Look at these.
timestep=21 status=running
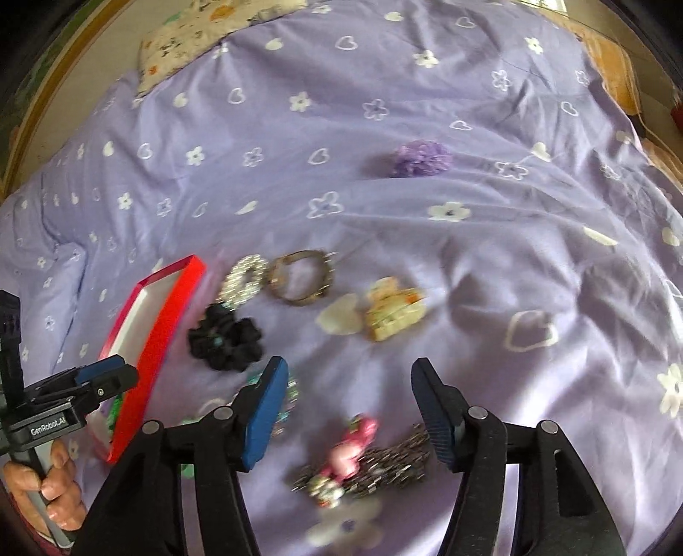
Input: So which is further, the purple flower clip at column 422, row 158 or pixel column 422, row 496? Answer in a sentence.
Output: The purple flower clip at column 422, row 158 is more distant.
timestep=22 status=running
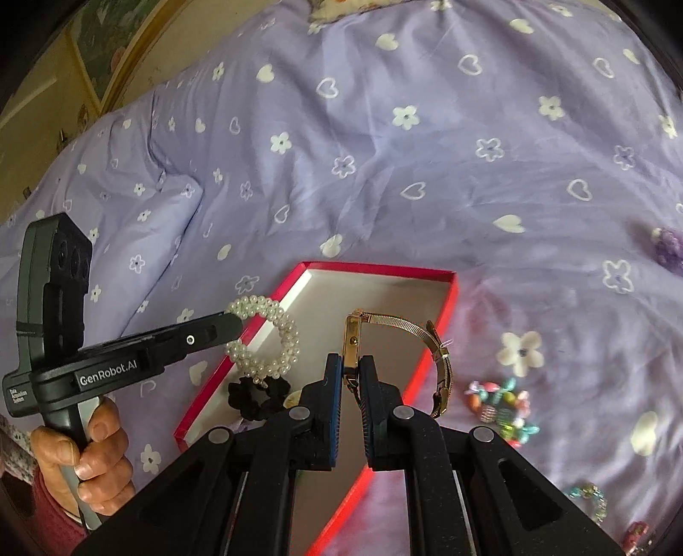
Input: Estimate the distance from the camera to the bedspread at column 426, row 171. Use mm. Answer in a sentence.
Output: That's 347 millimeters.
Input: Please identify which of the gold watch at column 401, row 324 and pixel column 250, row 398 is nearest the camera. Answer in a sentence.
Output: That would be the gold watch at column 401, row 324.
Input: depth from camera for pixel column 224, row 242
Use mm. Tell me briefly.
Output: About 498 millimeters from the camera.
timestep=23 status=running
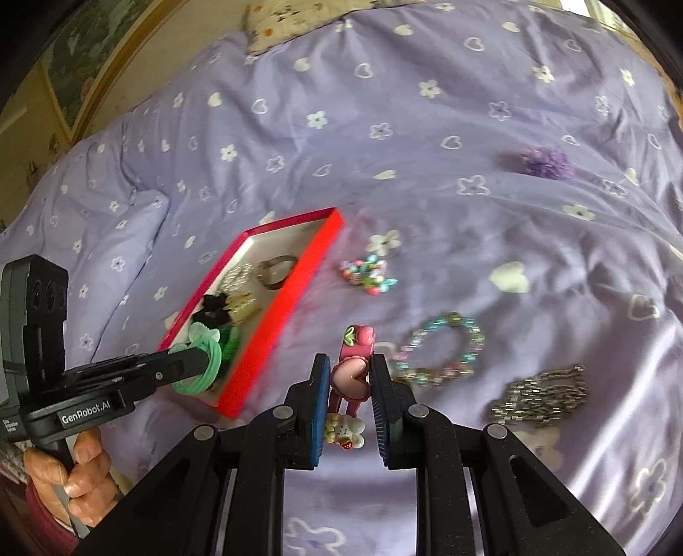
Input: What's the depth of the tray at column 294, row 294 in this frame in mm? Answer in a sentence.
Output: The camera is 276 millimeters from the tray at column 294, row 294.
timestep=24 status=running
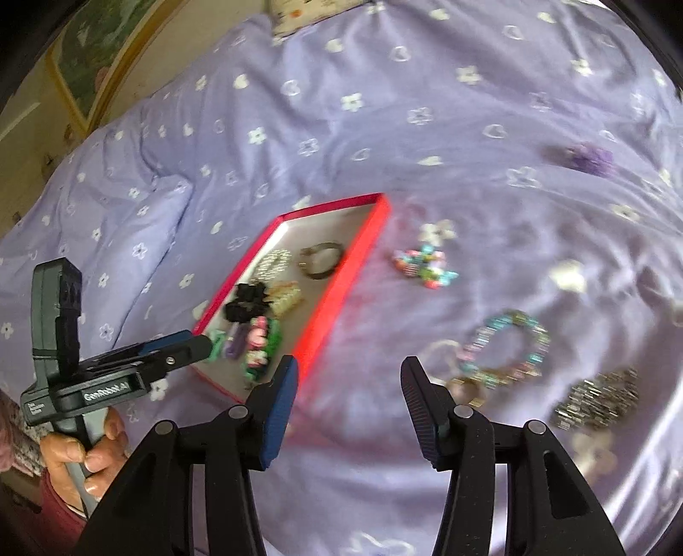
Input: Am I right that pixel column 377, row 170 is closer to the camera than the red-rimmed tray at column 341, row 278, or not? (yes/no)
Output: No.
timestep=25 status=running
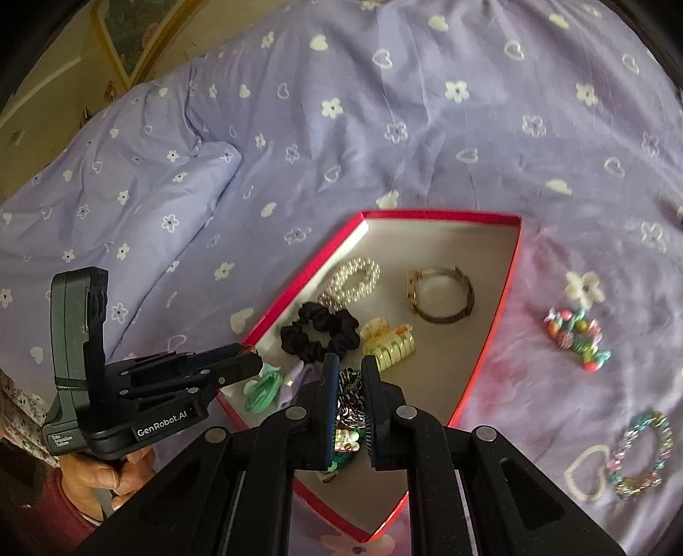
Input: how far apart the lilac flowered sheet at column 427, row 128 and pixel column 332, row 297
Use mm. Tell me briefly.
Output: About 340 millimeters apart.
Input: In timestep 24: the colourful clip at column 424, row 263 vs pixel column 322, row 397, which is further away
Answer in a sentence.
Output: The colourful clip at column 424, row 263 is the more distant one.
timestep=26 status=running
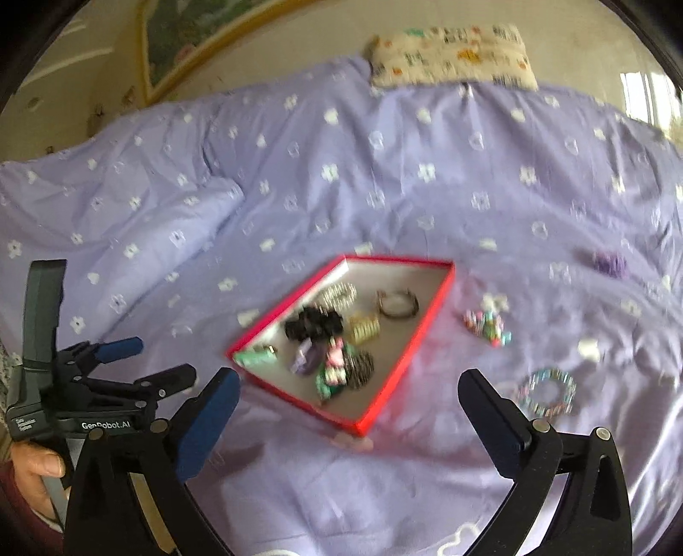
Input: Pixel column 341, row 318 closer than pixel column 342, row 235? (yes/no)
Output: Yes.
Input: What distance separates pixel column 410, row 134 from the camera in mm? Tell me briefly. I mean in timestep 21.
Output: Maybe 350 millimeters.
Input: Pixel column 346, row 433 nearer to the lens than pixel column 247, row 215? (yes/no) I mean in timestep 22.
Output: Yes.
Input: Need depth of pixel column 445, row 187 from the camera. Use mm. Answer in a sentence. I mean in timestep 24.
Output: Pixel column 445, row 187 sits about 296 millimeters away.
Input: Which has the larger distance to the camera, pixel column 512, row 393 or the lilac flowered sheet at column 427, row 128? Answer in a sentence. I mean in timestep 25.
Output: The lilac flowered sheet at column 427, row 128 sits farther back.
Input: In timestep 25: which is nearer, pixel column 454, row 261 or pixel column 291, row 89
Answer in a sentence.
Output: Pixel column 454, row 261 is closer to the camera.
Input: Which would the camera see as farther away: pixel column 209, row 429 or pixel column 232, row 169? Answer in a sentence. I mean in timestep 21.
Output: The more distant is pixel column 232, row 169.
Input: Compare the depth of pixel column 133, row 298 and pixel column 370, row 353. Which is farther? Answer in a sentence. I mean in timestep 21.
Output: Pixel column 133, row 298 sits farther back.
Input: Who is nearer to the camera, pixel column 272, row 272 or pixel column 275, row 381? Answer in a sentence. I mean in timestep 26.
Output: I'd say pixel column 275, row 381.
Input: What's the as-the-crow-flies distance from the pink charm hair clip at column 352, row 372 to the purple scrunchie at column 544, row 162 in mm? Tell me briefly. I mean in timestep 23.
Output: ~359 millimeters
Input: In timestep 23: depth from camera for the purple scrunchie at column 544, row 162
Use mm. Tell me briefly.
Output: About 243 millimeters.
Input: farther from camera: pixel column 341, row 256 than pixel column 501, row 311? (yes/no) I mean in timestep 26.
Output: Yes.
